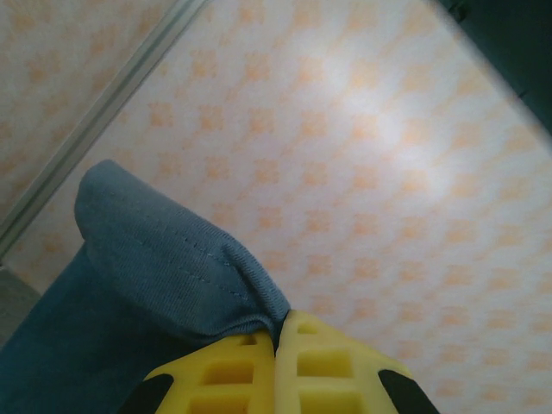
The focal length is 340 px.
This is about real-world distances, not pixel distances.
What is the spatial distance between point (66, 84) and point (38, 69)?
71 millimetres

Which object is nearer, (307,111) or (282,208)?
(307,111)

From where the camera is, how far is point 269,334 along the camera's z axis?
0.081m

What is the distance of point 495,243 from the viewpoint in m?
0.666

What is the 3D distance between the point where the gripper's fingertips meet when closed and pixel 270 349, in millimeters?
21

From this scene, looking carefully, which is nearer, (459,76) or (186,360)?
(186,360)

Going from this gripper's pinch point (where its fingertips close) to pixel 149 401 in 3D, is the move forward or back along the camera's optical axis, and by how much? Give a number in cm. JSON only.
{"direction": "back", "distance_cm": 3.7}

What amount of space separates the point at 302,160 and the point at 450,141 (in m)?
0.274

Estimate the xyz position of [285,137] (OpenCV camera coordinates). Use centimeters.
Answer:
(2.5, -13.1, 63.1)

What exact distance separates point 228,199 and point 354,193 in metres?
0.245

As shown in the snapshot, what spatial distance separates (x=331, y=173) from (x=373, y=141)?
9.6cm

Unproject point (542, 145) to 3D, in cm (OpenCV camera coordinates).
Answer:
(49.4, -11.4, 61.2)

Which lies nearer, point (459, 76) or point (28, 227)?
point (459, 76)

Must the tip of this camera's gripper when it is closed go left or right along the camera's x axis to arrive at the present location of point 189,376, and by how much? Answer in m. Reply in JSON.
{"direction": "left", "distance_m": 0.017}

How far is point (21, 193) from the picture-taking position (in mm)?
637

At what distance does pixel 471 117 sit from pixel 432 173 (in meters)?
0.117

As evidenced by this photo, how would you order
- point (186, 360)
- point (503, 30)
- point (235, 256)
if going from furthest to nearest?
point (503, 30)
point (235, 256)
point (186, 360)

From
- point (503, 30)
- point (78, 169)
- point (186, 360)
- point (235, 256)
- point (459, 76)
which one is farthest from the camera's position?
point (503, 30)

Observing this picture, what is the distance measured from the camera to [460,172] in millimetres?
633

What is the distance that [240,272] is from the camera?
0.094 metres

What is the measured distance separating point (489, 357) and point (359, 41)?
713mm

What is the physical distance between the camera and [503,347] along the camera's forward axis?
0.728 m

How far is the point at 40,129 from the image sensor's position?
518 millimetres

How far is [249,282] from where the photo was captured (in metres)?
0.091

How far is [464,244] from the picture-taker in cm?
67.0

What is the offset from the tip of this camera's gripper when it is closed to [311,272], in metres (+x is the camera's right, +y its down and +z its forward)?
(0.082, 0.098, 0.610)

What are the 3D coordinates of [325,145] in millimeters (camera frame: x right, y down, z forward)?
(100, -116, 632)
